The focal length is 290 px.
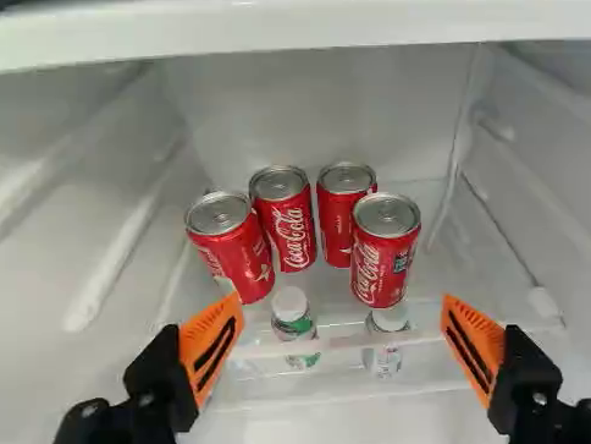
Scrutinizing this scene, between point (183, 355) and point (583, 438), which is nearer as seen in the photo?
point (583, 438)

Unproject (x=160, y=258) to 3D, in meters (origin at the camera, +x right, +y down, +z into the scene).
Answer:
(-0.137, 0.040, 0.325)

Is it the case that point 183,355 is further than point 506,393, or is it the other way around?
point 183,355

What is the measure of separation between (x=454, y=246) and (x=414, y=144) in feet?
0.579

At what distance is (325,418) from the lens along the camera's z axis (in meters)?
0.512

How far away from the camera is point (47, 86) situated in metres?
0.221

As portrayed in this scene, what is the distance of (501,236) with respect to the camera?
0.318 m

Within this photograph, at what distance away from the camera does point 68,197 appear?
22.9cm

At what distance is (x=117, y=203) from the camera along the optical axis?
0.277 meters

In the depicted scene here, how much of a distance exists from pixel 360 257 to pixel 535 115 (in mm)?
227

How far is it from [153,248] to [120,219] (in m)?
0.048

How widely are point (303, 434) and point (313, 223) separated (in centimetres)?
43.3

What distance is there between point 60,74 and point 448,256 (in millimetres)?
506

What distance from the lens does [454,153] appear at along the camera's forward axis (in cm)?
40.4

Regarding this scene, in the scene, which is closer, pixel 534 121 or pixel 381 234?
pixel 381 234

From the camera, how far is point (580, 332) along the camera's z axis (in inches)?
8.32

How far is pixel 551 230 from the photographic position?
24.2 cm

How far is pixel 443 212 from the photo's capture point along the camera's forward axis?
457mm

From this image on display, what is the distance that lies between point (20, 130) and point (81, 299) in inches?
4.44

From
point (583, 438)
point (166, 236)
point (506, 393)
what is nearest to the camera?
point (583, 438)

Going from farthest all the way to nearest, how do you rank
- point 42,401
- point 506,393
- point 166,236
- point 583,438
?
point 166,236
point 42,401
point 506,393
point 583,438

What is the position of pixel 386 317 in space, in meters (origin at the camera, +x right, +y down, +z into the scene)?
(0.099, 0.105, 0.301)

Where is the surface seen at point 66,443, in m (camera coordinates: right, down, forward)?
(-0.075, 0.073, 0.101)
